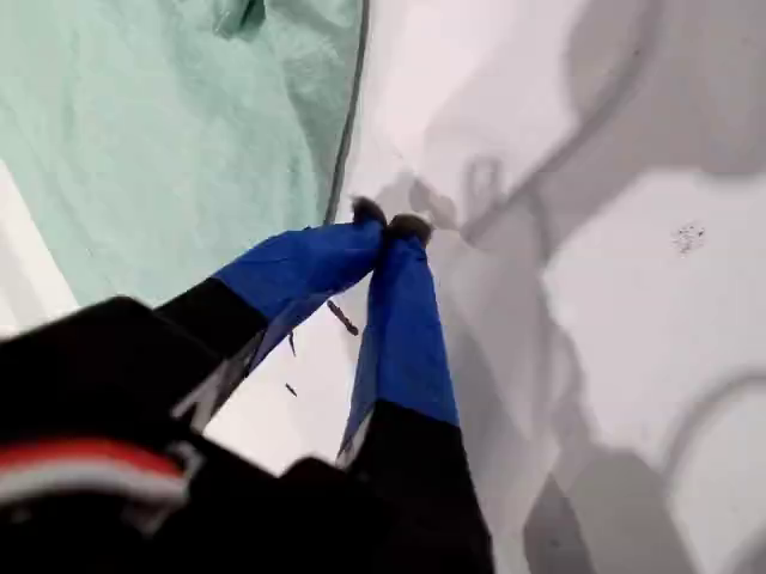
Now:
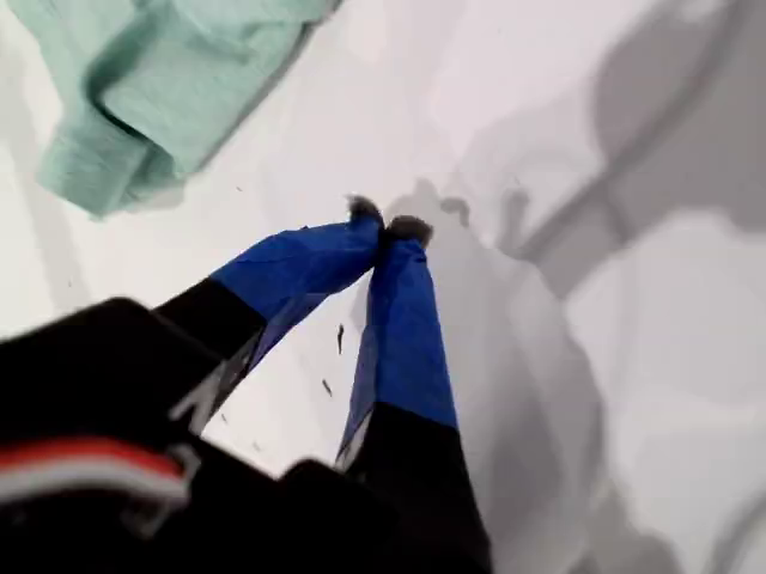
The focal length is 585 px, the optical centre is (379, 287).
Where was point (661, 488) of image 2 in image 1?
[594, 391]
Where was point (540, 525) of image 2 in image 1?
[503, 462]
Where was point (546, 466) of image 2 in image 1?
[493, 403]
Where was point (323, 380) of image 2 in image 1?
[286, 383]
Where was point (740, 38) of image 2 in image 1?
out of view
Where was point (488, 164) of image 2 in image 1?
[376, 141]
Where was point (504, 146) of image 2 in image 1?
[385, 121]
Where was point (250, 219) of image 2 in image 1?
[195, 255]
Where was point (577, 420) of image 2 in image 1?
[507, 350]
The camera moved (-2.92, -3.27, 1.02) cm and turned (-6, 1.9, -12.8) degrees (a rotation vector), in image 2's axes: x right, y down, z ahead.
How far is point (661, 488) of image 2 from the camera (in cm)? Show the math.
Same point in image 1: (594, 391)
Lens distortion: small
With the camera's turn undone = (594, 391) rotated by (6, -1.9, 12.8) degrees = (548, 370)
Parallax in y = 370 - 488 = -118 px
Pixels from centre = 370 - 287 = 83 px
Depth = (focal length * move down - pixels from centre * move ahead) / parallax = (585 * (-3.27) - 83 * 1.02) / (-118) = (-1912.95 - 84.66) / (-118) = -1997.61 / (-118) = 16.9 cm
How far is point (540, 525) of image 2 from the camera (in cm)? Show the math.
Same point in image 1: (503, 462)
Lens distortion: small
With the camera's turn undone = (503, 462) rotated by (6, -1.9, 12.8) degrees = (446, 417)
Parallax in y = 417 - 525 = -108 px
Pixels from centre = 417 - 287 = 130 px
Depth = (focal length * move down - pixels from centre * move ahead) / parallax = (585 * (-3.27) - 130 * 1.02) / (-108) = (-1912.95 - 132.6) / (-108) = -2045.55 / (-108) = 18.9 cm
